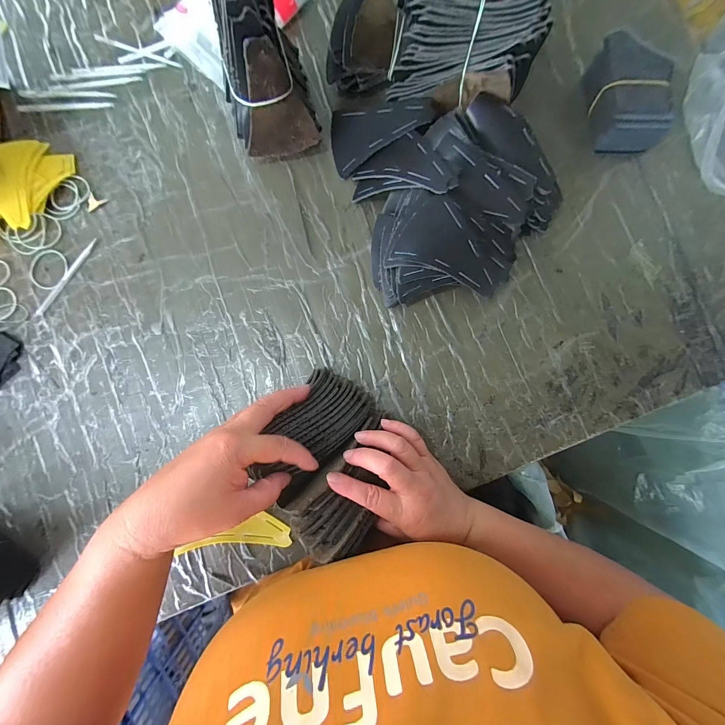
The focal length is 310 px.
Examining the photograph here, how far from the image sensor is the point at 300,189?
38.1 cm

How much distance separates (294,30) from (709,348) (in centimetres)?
63.4

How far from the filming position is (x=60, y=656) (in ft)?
0.659

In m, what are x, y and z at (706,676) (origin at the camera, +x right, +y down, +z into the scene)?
(0.205, 0.187, 0.186)

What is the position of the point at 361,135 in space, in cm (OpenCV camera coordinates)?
(-0.1, -27.2, 37.5)

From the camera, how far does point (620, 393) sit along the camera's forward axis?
1.190 feet

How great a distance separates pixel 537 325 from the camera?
14.56 inches

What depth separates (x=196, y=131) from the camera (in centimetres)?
38.5

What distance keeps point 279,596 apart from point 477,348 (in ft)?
0.998

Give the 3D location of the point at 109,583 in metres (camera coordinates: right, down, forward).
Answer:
(-0.168, 0.147, 0.207)

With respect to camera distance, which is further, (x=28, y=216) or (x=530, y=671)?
(x=28, y=216)

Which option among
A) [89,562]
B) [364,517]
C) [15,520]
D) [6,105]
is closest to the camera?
[89,562]

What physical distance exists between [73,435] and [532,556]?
50.0 cm

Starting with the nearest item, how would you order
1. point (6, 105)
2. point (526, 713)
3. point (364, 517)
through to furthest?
point (526, 713)
point (364, 517)
point (6, 105)

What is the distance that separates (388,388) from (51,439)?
385 millimetres

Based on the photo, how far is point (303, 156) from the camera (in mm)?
386

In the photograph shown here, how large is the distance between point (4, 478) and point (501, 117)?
67.0 centimetres

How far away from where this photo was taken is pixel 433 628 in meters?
0.193

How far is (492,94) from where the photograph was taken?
1.055ft

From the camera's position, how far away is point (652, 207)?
37.8 centimetres

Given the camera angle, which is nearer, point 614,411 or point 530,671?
point 530,671

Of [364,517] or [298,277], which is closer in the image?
[364,517]

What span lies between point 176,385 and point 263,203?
9.47 inches
